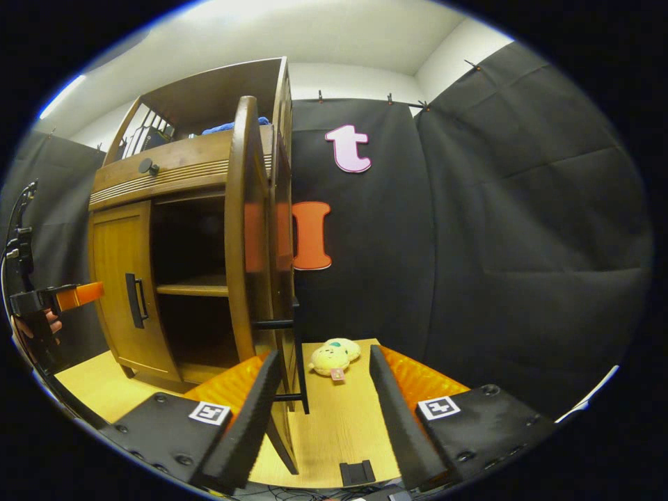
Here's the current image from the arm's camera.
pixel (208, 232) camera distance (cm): 75
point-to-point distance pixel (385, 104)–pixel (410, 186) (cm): 61
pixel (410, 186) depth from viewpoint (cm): 99
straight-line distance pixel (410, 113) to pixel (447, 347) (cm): 143
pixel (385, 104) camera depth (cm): 100
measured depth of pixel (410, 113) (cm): 102
